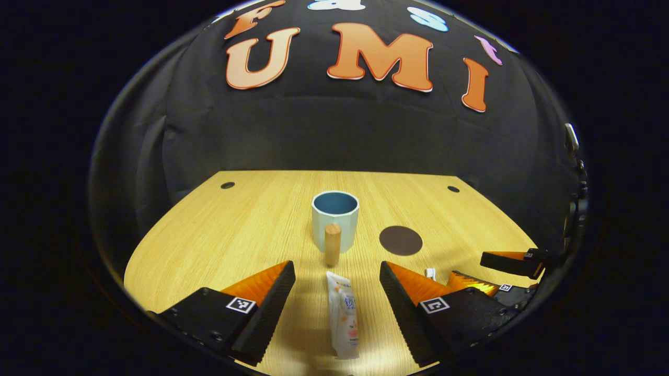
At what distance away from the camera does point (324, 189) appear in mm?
523

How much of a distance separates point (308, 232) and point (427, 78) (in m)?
0.680

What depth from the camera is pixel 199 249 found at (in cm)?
24.5

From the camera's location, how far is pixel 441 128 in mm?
514

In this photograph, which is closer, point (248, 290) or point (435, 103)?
point (248, 290)

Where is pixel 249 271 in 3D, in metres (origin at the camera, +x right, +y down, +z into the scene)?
(-0.145, 0.157, 0.230)

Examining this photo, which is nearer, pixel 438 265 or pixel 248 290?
pixel 248 290

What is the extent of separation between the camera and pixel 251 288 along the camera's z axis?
87 millimetres

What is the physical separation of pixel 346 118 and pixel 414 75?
0.322 m

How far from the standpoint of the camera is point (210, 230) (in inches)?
12.11

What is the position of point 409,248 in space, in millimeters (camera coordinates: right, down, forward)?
(153, 133, 294)

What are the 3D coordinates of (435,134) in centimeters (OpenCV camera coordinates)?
(40.3, -25.1, 53.8)

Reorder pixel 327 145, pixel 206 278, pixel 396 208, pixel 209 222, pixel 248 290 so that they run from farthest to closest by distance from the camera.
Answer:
pixel 327 145
pixel 396 208
pixel 209 222
pixel 206 278
pixel 248 290

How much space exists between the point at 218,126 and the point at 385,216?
734 mm

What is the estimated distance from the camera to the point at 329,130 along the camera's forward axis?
56.2 cm

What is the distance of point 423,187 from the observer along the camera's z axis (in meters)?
0.564

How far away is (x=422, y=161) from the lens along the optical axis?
63.0cm

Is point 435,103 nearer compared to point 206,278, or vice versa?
point 206,278

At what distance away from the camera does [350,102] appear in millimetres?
488

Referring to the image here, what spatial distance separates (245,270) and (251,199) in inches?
10.57

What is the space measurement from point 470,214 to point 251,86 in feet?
2.922

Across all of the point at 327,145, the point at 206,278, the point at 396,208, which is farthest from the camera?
the point at 327,145

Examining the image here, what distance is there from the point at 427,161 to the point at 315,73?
23.16 inches
